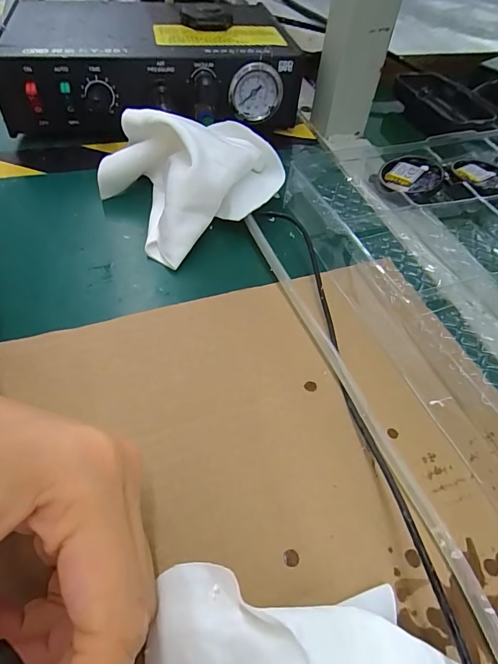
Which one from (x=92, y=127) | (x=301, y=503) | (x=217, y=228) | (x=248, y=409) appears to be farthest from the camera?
(x=92, y=127)

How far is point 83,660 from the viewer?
3.55 inches

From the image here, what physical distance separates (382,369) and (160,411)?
0.363ft

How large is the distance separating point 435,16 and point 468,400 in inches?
17.00

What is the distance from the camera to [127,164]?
27.7cm

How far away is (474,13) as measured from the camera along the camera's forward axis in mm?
422

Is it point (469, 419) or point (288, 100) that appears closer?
point (469, 419)

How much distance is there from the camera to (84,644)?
3.59 inches

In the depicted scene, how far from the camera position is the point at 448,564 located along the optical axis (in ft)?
0.499

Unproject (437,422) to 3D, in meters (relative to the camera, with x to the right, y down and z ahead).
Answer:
(0.088, 0.042, 0.189)

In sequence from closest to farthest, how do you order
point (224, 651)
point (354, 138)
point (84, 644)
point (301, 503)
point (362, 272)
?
1. point (84, 644)
2. point (224, 651)
3. point (301, 503)
4. point (362, 272)
5. point (354, 138)

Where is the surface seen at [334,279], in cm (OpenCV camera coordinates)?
(5.1, -3.1, 24.1)

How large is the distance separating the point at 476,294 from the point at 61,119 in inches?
12.86

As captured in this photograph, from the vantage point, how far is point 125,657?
0.093m

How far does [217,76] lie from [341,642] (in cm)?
35.1

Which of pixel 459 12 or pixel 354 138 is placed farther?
pixel 459 12

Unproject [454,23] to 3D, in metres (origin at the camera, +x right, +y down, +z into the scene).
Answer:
(0.220, -0.331, 0.432)

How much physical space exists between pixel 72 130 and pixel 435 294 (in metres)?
0.299

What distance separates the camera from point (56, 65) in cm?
28.6

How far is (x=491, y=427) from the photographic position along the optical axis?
0.190 meters

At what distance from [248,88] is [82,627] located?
36.0 centimetres

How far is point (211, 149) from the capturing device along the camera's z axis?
0.242m

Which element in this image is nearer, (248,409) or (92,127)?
(248,409)
